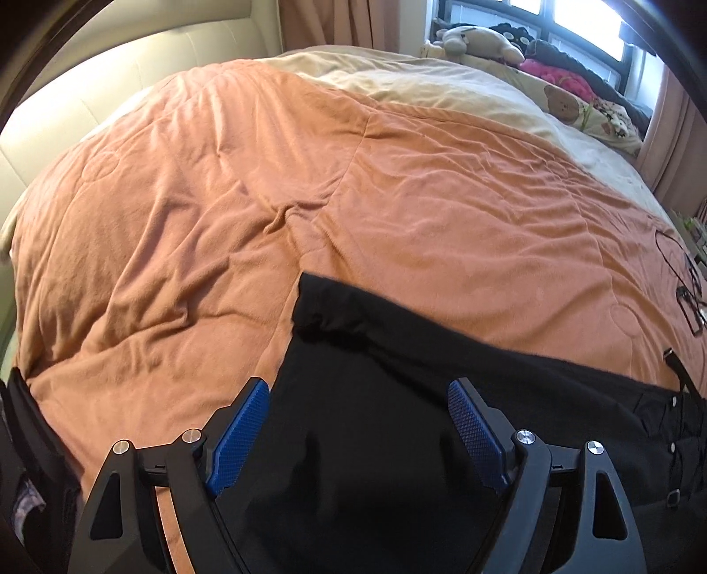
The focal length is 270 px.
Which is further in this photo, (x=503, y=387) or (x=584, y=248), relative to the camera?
(x=584, y=248)

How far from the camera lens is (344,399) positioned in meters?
0.170

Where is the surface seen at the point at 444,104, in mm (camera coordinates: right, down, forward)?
(185, -418, 425)

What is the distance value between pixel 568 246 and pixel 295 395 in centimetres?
34.9

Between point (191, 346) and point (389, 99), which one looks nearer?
point (191, 346)

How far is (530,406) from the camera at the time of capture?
0.501 ft

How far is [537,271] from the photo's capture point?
23.2cm

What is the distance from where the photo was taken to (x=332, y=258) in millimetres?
229

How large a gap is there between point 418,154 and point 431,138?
68 millimetres

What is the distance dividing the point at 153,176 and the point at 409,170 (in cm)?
32.6

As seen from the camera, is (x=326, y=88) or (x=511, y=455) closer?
(x=511, y=455)

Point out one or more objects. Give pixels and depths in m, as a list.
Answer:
- orange blanket [220,198]: 0.256 m

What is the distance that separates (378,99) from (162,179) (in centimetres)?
43.1

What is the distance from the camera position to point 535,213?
301 mm

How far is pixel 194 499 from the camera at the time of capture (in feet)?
0.145

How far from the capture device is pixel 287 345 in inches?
8.01

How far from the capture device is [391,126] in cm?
38.1

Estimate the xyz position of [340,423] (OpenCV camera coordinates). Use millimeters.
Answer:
(-9, 73, 161)
